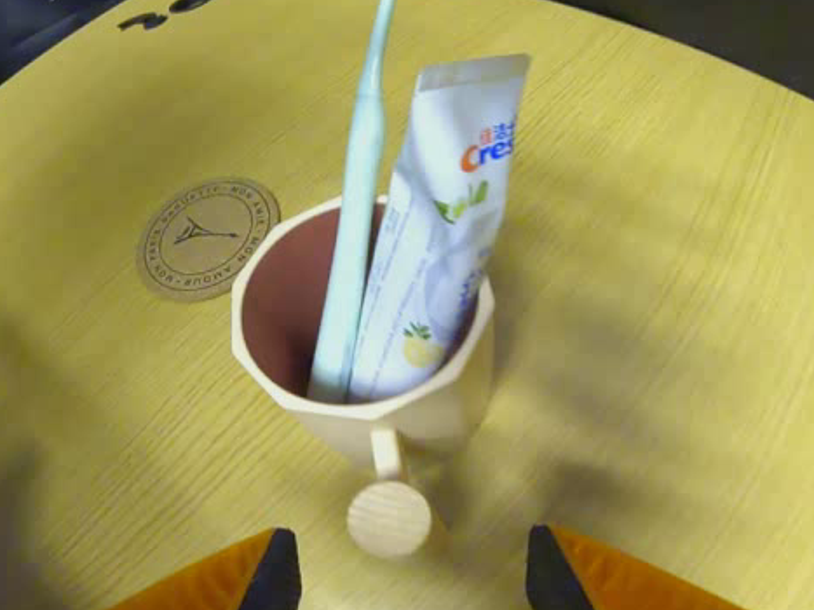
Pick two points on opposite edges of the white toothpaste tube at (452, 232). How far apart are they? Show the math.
Real size ≈ 2.7 cm
Opposite edges: (383, 215), (492, 242)
Size in the image = √((492 − 383)² + (242 − 215)²) = 112 px
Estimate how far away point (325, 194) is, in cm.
31.6
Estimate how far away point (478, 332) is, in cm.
14.3
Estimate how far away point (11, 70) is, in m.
0.784
